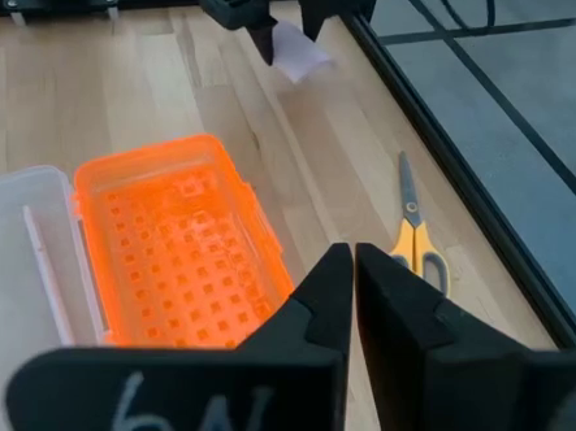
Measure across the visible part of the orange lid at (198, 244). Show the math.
Actual size: about 14.4 cm
Edge pixels: (93, 267), (269, 229)
Size in pixels = sqrt((269 - 93)^2 + (267 - 229)^2) = 180 px
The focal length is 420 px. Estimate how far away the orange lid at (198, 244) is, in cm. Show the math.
Depth = focal length * actual size / size in pixels = 420 * 14.4 / 180 = 33.6 cm
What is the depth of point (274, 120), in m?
0.488
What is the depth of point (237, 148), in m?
0.453
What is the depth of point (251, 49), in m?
0.555
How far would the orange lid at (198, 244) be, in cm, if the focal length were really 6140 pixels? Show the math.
Depth = focal length * actual size / size in pixels = 6140 * 14.4 / 180 = 491.2 cm
